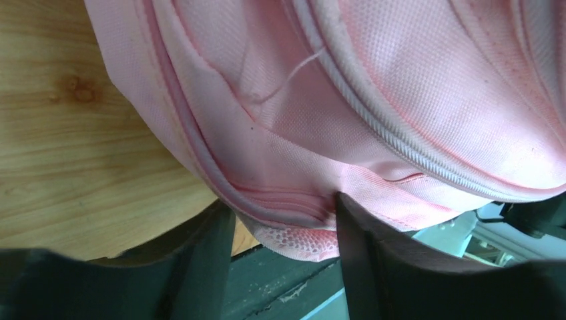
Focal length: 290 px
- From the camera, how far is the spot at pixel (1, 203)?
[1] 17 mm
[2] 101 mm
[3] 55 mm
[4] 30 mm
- 2
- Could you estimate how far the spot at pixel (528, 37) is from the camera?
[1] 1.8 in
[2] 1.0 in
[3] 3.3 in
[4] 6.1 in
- 3
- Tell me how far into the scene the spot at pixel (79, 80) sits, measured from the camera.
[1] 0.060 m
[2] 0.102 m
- 2
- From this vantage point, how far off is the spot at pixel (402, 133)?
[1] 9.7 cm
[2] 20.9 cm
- 1
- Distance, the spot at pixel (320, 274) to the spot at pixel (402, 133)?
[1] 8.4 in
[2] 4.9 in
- 1
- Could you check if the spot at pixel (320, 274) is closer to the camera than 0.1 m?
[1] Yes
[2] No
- 2
